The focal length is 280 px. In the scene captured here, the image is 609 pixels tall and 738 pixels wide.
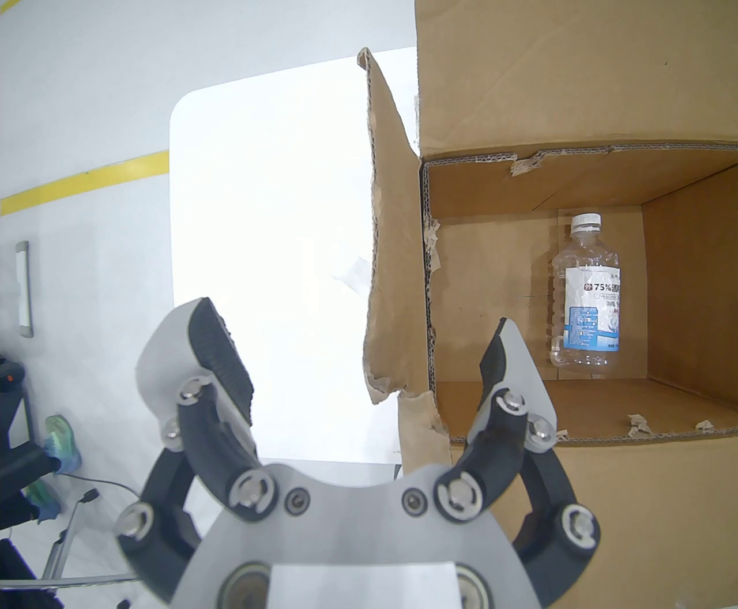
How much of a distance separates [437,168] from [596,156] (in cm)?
13.1

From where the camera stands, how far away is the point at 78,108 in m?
1.184

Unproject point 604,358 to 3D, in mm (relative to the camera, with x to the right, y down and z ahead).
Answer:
(272, 59, 293)

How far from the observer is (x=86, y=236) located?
3.860 feet

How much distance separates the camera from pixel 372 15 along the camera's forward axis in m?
0.974

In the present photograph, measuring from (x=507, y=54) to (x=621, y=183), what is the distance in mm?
196

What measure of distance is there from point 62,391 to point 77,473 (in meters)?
0.407

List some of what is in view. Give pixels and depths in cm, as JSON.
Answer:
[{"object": "bottle", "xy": [588, 294], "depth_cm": 29.1}]

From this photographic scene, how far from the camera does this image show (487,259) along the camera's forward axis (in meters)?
0.362

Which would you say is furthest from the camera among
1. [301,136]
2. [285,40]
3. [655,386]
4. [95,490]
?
[95,490]

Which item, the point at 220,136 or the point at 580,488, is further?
the point at 220,136

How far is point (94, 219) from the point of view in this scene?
116.9 cm

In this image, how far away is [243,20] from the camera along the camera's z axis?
104.9 cm

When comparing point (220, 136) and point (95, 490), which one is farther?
point (95, 490)

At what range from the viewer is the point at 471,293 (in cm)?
36.7

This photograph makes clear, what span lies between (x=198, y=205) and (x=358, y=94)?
0.297 meters

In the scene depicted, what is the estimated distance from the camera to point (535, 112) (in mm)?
197

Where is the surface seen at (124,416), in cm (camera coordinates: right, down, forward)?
(-103.0, 48.2, 114.9)
